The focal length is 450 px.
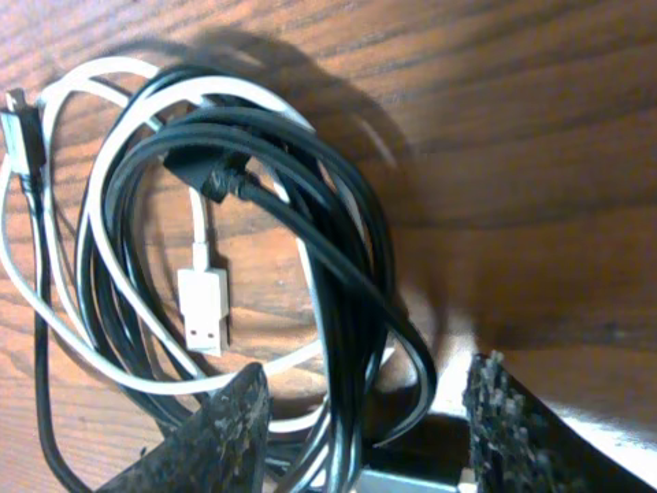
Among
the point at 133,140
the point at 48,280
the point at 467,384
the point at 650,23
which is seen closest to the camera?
the point at 650,23

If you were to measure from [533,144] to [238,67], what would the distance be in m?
0.07

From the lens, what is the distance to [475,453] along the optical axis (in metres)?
0.09

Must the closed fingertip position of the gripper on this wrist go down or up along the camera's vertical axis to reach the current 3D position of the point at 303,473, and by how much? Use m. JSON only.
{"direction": "down", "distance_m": 0.023}

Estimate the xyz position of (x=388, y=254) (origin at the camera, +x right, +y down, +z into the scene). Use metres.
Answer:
(0.013, 0.002, 0.096)

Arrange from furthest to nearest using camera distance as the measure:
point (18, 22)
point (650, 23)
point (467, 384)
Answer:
point (18, 22) > point (467, 384) > point (650, 23)

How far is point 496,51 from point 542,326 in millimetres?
56

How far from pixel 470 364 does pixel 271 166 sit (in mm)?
60

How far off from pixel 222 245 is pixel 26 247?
10.8 cm

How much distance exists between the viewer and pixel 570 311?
0.09 meters

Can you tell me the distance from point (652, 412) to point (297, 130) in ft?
0.30

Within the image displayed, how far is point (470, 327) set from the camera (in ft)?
0.32

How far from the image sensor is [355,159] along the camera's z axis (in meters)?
0.10

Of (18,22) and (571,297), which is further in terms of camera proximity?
(18,22)

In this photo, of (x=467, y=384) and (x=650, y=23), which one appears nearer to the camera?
(x=650, y=23)

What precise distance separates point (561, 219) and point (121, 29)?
0.430 feet

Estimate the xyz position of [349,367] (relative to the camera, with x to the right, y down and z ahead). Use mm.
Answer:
(5, 27, 98)

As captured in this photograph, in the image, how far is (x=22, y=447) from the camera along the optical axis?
233mm

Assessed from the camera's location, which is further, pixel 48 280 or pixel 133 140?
pixel 48 280

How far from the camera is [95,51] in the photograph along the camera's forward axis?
5.56 inches

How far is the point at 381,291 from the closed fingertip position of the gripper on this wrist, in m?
0.03

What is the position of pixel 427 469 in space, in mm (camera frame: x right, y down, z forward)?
(23, 52, 103)

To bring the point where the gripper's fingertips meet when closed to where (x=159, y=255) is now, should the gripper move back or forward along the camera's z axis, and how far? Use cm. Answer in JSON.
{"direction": "forward", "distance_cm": 5.1}

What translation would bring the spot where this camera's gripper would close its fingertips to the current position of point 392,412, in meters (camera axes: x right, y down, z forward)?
(0.010, 0.008, 0.018)

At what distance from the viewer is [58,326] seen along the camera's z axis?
172 millimetres

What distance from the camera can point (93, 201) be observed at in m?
0.13

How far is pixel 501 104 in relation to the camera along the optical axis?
0.08 m
